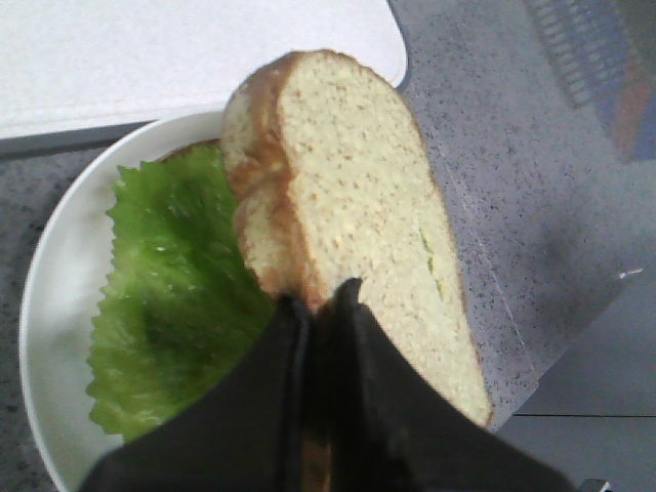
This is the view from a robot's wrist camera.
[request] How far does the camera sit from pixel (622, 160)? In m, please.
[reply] 0.501 meters
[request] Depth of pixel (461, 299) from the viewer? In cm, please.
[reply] 18.7 centimeters
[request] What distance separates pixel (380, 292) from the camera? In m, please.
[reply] 0.143 meters
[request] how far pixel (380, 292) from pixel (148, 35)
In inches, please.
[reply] 6.1 inches
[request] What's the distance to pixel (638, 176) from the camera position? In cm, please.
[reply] 51.3 centimeters
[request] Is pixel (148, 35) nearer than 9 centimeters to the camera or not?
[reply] No
